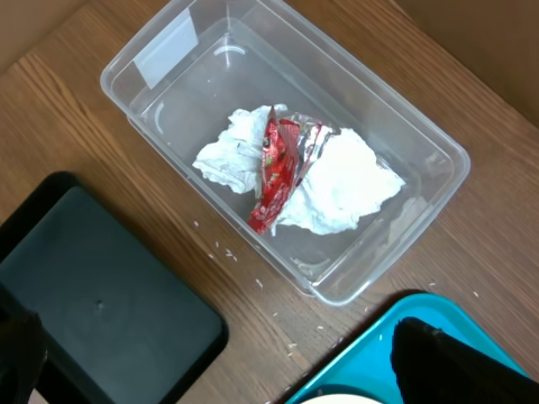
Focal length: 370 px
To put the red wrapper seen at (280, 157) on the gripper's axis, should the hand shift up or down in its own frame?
Down.
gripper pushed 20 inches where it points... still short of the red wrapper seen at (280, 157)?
No.
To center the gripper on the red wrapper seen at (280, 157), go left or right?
Right.
